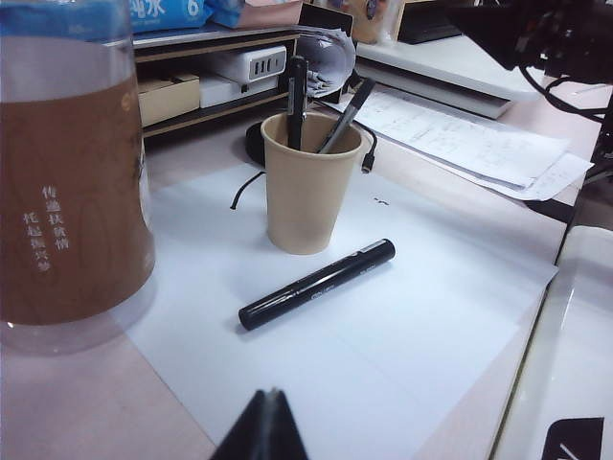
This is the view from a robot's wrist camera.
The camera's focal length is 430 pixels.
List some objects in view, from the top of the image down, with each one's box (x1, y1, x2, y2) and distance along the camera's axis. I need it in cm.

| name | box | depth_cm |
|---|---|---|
| blue wipes package | [0, 0, 130, 41] | 16.9 |
| clear plastic jar | [0, 0, 154, 325] | 20.7 |
| wooden desk shelf | [134, 24, 299, 138] | 38.3 |
| black marker pen | [287, 56, 308, 150] | 28.4 |
| small cardboard box | [139, 74, 200, 127] | 40.3 |
| white paper sheet | [356, 88, 568, 190] | 57.9 |
| black cable | [313, 100, 377, 173] | 49.1 |
| brown paper cup | [261, 113, 366, 254] | 29.9 |
| white paper sheet | [421, 153, 593, 201] | 56.1 |
| white paper sheet | [126, 165, 556, 460] | 26.6 |
| black marker pen | [238, 239, 396, 331] | 27.2 |

